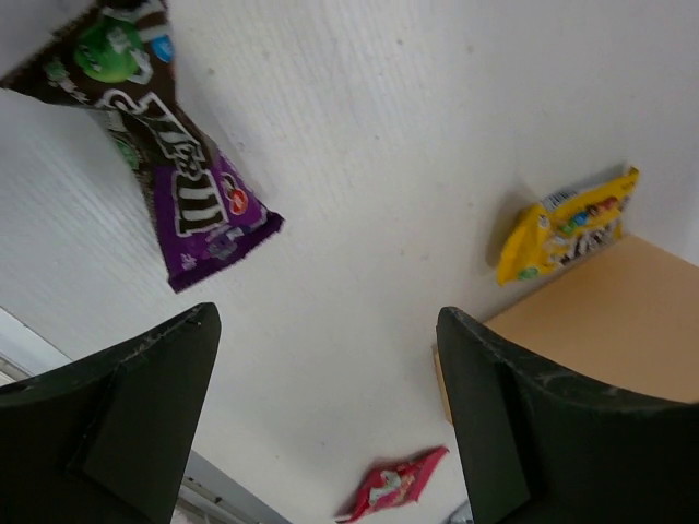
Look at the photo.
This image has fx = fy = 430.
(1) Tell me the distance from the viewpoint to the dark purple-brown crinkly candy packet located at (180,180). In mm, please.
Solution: Maybe 174 mm.
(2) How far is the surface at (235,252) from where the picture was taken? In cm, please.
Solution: It's about 20.0 cm away.
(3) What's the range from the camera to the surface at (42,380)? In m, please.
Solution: I'd estimate 0.082 m.
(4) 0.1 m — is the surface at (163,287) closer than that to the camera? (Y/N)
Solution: N
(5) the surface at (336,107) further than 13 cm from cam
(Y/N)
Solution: Y
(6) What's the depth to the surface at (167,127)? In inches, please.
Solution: 6.1 in or so.
